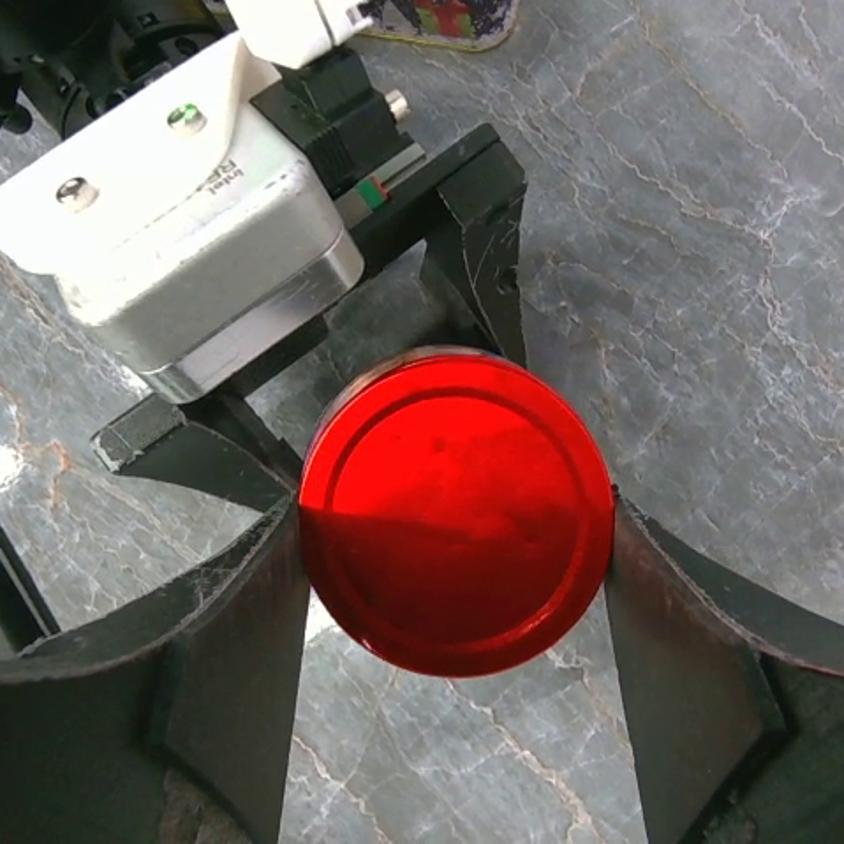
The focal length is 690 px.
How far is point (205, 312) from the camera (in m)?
0.104
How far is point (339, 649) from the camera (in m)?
0.281
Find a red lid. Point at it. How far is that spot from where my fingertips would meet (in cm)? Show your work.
Where the fingertips would meet: at (462, 519), depth ~ 14.9 cm
Red lid: at (457, 501), depth ~ 13.3 cm
Forward = object depth - fingertip depth = 13.3 - 14.9 = -1.6 cm
Right of the fingertips ~ -0.1 cm
Down from the fingertips ~ -0.6 cm
Distance = sqrt(forward**2 + right**2 + down**2) = sqrt((-1.6)**2 + (-0.1)**2 + (-0.6)**2) = 1.7 cm
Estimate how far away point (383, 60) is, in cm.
26.3
